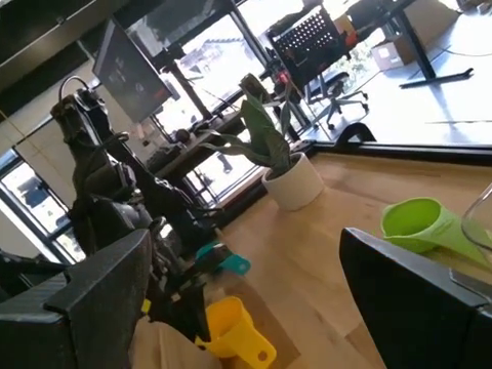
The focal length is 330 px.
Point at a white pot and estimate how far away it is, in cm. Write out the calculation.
Position in the image: (294, 189)
Opposite edges: (273, 197), (314, 169)
Span in the image = √((314 − 273)² + (197 − 169)²) = 50 px
Actual span ≈ 9.4 cm
Depth = focal length × actual span ÷ span in the image = 330 × 9.4 ÷ 50 = 62.0 cm
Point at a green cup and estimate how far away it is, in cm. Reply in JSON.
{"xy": [438, 230], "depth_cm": 32.9}
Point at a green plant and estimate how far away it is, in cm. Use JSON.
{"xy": [267, 150], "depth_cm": 60.2}
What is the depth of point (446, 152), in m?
0.46
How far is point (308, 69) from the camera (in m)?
2.34
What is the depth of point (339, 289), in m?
0.39
